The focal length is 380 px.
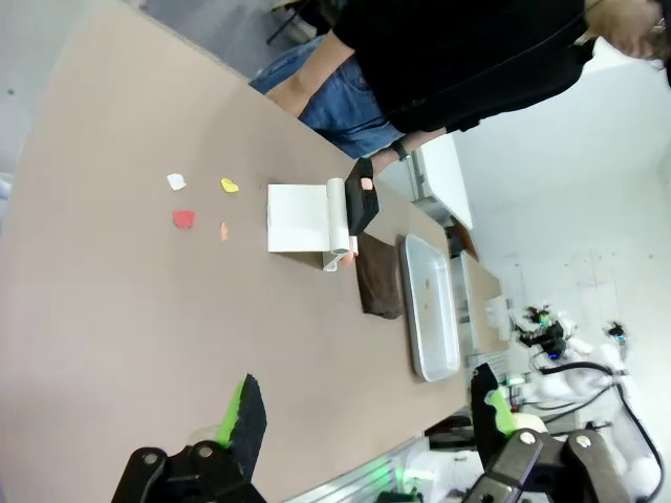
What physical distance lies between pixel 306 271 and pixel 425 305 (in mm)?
482

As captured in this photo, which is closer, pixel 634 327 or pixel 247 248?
pixel 247 248

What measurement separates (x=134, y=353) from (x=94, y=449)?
3.99 inches

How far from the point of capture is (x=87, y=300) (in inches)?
11.44

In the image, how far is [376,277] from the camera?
734 millimetres

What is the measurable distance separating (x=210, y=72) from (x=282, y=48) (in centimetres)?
214.3

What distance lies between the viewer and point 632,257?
2.889 metres

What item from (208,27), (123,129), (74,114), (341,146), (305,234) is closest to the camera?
(74,114)

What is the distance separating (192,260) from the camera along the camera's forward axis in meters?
0.403

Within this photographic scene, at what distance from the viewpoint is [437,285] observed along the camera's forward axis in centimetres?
108.3

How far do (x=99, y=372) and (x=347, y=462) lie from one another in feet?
1.375

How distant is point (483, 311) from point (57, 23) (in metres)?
2.665

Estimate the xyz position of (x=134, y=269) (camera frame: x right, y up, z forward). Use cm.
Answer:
(-19.8, -1.3, 34.0)

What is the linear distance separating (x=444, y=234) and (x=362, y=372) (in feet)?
2.449

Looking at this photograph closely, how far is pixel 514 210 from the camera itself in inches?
148.32

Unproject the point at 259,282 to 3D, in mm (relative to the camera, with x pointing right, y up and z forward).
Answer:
(-99, -33, 487)

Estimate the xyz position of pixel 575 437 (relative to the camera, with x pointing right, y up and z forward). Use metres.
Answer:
(0.063, -0.048, 0.079)

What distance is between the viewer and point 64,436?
238 mm

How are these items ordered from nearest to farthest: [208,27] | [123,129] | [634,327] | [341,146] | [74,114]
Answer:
[74,114] → [123,129] → [341,146] → [208,27] → [634,327]

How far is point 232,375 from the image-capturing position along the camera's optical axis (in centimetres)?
41.4

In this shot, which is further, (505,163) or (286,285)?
(505,163)

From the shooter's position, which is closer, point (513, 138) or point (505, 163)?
point (513, 138)

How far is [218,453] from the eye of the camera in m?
0.088
